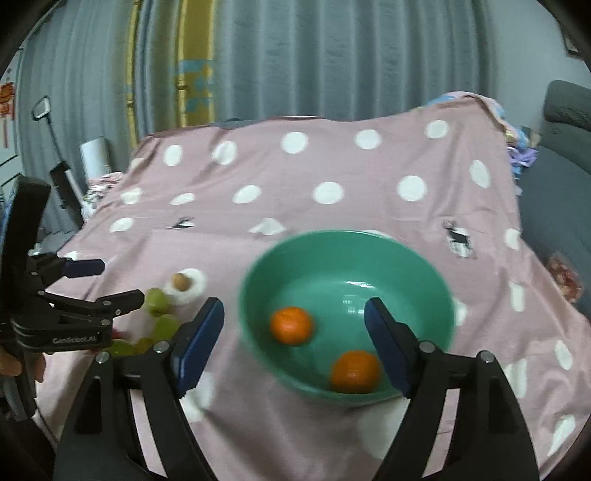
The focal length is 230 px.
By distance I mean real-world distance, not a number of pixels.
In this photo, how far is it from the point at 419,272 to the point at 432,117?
49.5cm

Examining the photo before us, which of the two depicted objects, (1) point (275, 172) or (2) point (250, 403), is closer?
(2) point (250, 403)

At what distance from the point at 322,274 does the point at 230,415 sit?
0.666 feet

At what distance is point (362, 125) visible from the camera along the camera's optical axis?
1.806 feet

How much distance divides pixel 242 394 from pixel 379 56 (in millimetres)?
1213

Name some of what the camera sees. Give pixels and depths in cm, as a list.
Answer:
- pink polka-dot cloth (332, 174): 54.3 cm
- green bowl (440, 296): 19.0 cm

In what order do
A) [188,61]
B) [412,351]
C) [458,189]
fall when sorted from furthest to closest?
[188,61]
[458,189]
[412,351]

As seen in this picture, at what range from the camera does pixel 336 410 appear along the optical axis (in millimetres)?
160

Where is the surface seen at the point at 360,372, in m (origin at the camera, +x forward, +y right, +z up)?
(0.161, 0.053, -0.108)

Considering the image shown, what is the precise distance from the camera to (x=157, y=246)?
36.0 cm

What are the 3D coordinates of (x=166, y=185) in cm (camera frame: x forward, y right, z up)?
(60.6, -40.7, 17.5)

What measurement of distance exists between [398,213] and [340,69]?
2.540 ft

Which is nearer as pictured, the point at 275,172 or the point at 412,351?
the point at 412,351

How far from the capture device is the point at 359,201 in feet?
1.622

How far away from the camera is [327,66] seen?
2.582 feet

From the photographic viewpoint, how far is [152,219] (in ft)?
1.586

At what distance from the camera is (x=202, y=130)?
58.5 cm

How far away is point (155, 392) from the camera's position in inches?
1.89
